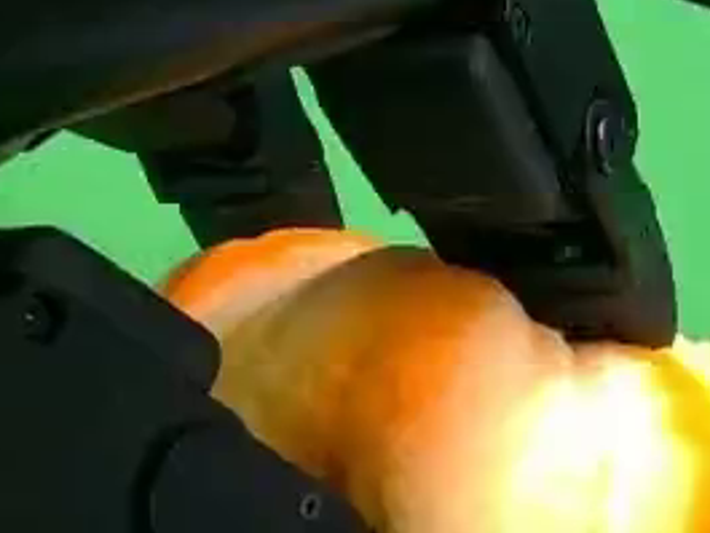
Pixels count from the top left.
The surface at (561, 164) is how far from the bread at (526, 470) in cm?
About 3.6 centimeters.
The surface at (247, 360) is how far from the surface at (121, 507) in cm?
About 4.4 centimeters.
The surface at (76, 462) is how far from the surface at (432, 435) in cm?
About 4.3 centimeters.
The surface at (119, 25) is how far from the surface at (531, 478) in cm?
About 7.5 centimeters.
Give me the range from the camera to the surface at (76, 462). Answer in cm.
Maybe 9.1 centimeters.
